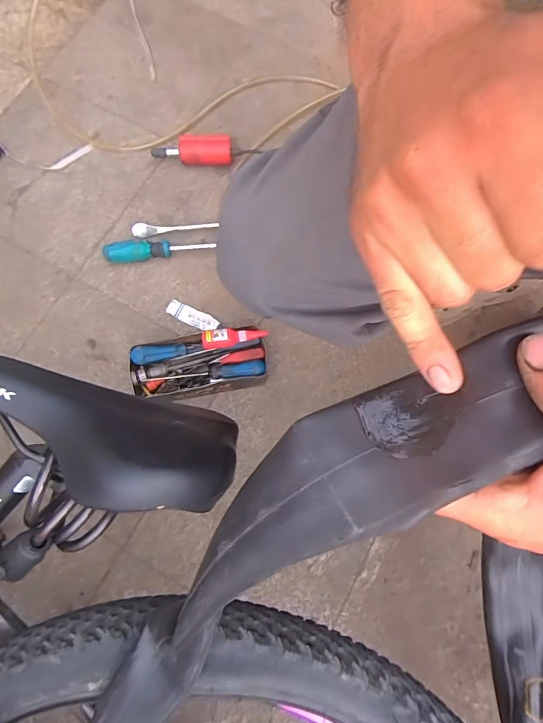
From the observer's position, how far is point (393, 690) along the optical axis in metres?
0.336

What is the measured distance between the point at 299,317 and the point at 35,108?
0.719 meters

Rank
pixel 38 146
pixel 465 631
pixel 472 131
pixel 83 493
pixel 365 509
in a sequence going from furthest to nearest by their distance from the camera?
pixel 38 146 > pixel 465 631 > pixel 83 493 > pixel 365 509 > pixel 472 131

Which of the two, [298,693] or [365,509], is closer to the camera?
[365,509]

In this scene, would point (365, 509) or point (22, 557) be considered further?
point (22, 557)

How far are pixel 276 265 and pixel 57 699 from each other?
0.396 meters

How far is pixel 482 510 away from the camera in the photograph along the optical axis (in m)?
0.171

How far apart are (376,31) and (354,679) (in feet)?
1.387

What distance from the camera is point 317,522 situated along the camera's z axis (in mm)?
184

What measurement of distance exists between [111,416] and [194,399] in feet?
1.069

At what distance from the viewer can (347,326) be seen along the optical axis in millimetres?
376

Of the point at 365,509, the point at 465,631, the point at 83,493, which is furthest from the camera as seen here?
the point at 465,631

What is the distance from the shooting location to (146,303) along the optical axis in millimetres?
670

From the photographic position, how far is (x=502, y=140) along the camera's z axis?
0.416ft

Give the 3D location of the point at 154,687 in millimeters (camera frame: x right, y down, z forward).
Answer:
(-87, 240, 310)

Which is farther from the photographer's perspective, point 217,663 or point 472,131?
point 217,663

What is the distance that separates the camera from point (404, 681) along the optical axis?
0.349 metres

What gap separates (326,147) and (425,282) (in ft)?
0.709

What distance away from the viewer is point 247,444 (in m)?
0.624

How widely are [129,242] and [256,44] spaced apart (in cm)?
47.7

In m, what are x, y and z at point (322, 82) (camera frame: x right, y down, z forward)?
(0.095, -0.518, 0.779)

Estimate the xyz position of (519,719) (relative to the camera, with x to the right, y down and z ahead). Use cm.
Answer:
(20.5, 29.7, 34.8)

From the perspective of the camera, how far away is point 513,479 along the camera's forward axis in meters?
0.171
